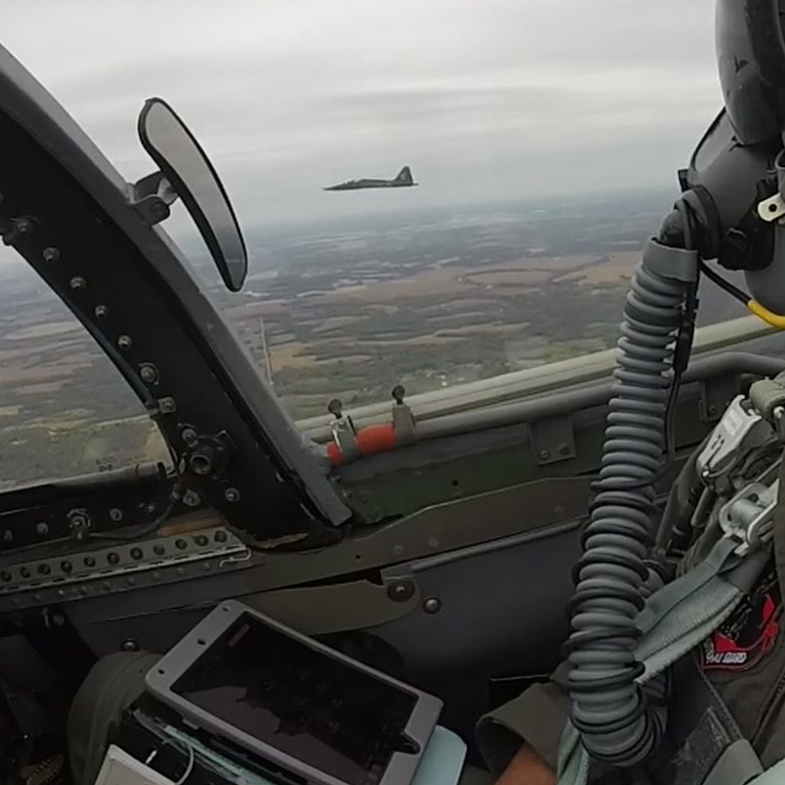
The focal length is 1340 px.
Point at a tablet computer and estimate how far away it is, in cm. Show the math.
Location: (297, 707)
Opposite edges: (170, 649), (417, 762)
Span in pixels = sqrt((417 - 170)^2 + (762 - 649)^2) = 272 px
Actual span ≈ 20.6 cm
Distance = focal length * actual span / span in pixels = 1340 * 20.6 / 272 = 101.5 cm
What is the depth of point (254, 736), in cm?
97.0
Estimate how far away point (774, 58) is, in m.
0.66
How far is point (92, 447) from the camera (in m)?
1.16
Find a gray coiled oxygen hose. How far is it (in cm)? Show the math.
Location: (626, 508)
Opposite edges: (596, 760), (678, 210)
Span in pixels = sqrt((678 - 596)^2 + (760 - 210)^2) = 556 px
Actual span ≈ 32.7 cm
Distance = focal length * actual span / span in pixels = 1340 * 32.7 / 556 = 78.8 cm
